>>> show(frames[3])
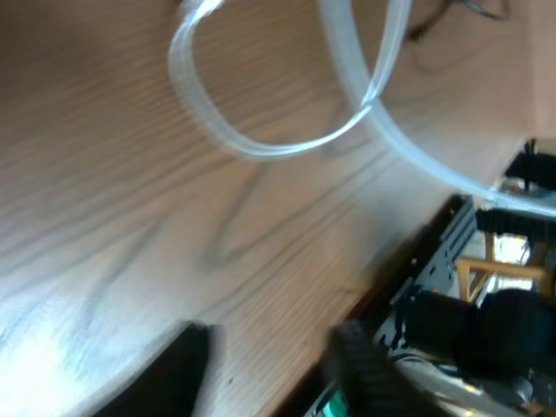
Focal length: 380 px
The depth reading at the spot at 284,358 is 31.8 centimeters.
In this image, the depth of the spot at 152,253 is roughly 22.8 centimeters.
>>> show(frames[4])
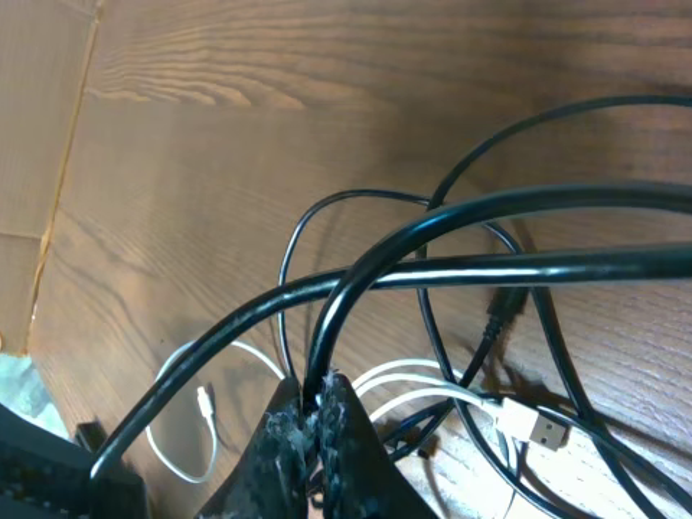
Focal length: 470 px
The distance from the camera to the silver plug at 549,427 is 20.4 centimeters.
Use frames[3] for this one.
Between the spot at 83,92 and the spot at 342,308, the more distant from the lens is the spot at 342,308.
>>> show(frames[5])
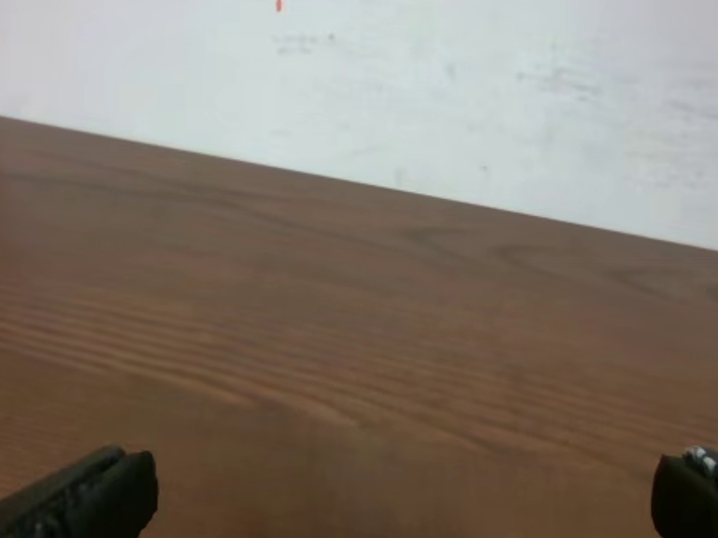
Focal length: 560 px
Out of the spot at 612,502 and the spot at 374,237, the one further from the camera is the spot at 374,237.
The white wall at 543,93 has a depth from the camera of 53.4 centimeters.
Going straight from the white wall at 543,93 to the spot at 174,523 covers 47.9 centimeters.
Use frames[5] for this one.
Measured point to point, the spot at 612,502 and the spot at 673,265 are 33.5 centimeters apart.
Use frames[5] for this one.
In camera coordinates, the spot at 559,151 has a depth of 55.9 centimeters.
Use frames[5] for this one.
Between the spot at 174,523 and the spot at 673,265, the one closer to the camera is the spot at 174,523.
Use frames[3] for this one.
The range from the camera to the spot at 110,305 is 21.4 centimeters.
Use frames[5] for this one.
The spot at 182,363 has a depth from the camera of 35.3 centimeters.
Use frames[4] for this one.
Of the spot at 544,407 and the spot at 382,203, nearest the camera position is the spot at 544,407.
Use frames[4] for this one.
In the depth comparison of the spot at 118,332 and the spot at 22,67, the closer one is the spot at 118,332.
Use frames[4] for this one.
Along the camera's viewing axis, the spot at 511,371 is 21.9 centimeters out.
